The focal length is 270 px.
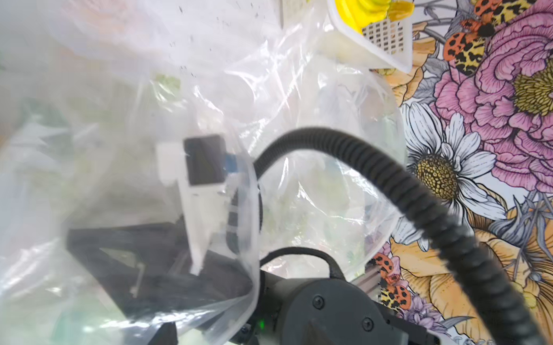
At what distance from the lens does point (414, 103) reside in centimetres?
69.1

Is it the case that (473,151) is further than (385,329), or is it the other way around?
(473,151)

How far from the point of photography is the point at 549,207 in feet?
1.82

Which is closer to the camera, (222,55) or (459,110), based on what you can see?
(222,55)

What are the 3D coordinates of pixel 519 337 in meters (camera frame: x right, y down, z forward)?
(0.055, 0.036, 0.067)

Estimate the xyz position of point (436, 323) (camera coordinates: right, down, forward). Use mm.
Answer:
(363, 330, 651)

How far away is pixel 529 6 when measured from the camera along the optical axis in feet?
1.89

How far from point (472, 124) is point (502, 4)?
0.21 m

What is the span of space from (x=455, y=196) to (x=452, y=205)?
19 millimetres

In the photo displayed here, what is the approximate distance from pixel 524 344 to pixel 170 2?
35.9 centimetres

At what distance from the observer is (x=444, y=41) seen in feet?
2.16

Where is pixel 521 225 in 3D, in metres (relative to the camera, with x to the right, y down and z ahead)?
(0.466, 0.099, 0.576)

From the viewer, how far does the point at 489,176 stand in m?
0.60

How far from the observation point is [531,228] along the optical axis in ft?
1.86

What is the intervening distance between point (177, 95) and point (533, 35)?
66.2 centimetres

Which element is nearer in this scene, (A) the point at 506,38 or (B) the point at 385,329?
(B) the point at 385,329

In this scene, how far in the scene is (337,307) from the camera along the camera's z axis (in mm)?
141

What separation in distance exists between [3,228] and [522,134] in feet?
2.58

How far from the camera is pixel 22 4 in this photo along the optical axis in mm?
191

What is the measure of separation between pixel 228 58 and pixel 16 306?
328 millimetres

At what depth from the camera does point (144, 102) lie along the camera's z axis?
0.26 m

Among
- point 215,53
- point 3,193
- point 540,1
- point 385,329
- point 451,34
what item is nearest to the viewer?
point 385,329

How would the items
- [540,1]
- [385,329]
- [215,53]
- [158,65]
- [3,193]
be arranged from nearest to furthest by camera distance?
[385,329] → [3,193] → [158,65] → [215,53] → [540,1]
